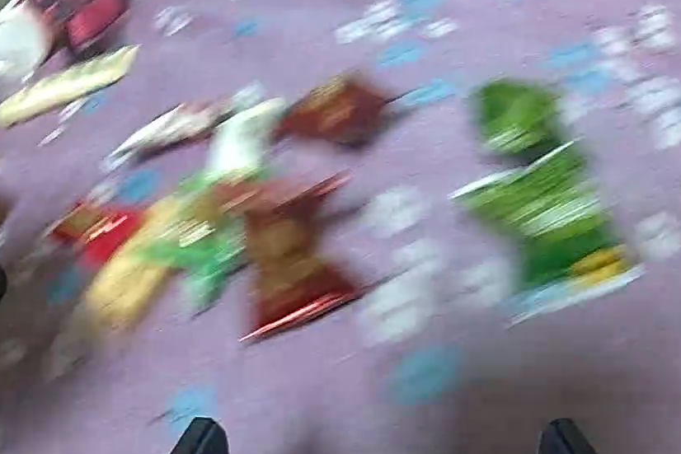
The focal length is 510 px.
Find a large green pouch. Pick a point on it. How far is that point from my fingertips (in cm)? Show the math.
Where the fingertips would meet: pixel (387, 429), depth ~ 12.9 cm
Large green pouch: pixel (542, 211), depth ~ 16.9 cm
Forward = object depth - fingertip depth = 16.9 - 12.9 = 4.0 cm
Right of the fingertips ~ 5.5 cm
Down from the fingertips ~ -6.4 cm
Distance = sqrt(forward**2 + right**2 + down**2) = sqrt(4.0**2 + 5.5**2 + (-6.4)**2) = 9.3 cm
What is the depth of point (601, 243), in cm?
16.9
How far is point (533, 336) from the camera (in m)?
0.174
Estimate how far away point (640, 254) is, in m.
0.184
